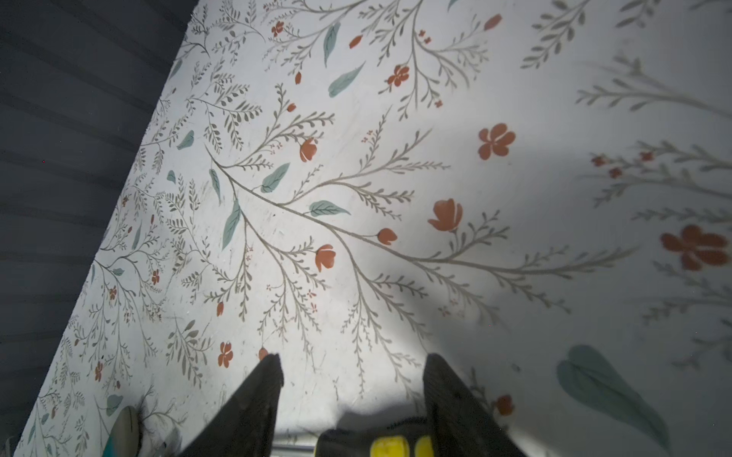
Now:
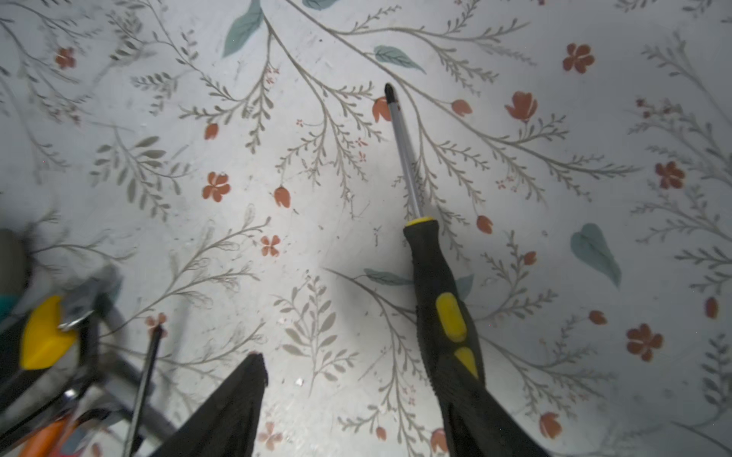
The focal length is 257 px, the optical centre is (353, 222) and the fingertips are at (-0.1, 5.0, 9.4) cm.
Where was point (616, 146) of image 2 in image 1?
[582, 229]
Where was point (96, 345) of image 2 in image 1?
out of view
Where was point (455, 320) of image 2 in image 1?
out of view
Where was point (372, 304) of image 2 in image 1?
out of view
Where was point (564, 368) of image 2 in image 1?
out of view
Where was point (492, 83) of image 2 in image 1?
[410, 202]
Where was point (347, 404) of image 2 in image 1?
out of view
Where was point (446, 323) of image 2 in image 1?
out of view
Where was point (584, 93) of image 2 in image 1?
[514, 178]
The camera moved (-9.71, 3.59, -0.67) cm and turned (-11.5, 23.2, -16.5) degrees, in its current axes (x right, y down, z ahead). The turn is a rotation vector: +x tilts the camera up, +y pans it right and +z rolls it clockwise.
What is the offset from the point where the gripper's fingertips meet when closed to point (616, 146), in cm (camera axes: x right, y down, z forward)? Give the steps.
Same point in image 1: (582, 229)
Lens distortion: small
Corrected for the turn = (582, 229) rotated by (11.5, -23.2, 16.5) degrees = (437, 219)
Parallax in x = 437 − 616 = -179 px
Pixels from centre = 437 − 353 = 84 px
Depth = (focal length × move right − pixels from centre × move ahead) ÷ parallax = (257 × (-9.71) − 84 × (-0.67)) ÷ (-179) = (-2495.47 − (-56.28)) ÷ (-179) = -2439.19 ÷ (-179) = 13.6 cm
Right of the camera ≈ 14.0 cm
Down from the camera ≈ -3.8 cm
From the fingertips = (right, down, depth) − fingertips = (14.0, -3.8, 13.6) − (-0.1, 5.0, 9.4) = (14.1, -8.8, 4.2) cm
Between the fingers? no
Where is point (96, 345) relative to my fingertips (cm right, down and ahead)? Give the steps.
Same point in image 1: out of view, so can't triangulate
Estimated depth ≈ 13.4 cm
Right of the camera ≈ -13.4 cm
Down from the camera ≈ 6.0 cm
From the fingertips = (right, down, depth) − fingertips = (-13.4, 6.0, 13.4) − (-0.1, 5.0, 9.4) = (-13.3, 1.0, 4.0) cm
Between the fingers? no
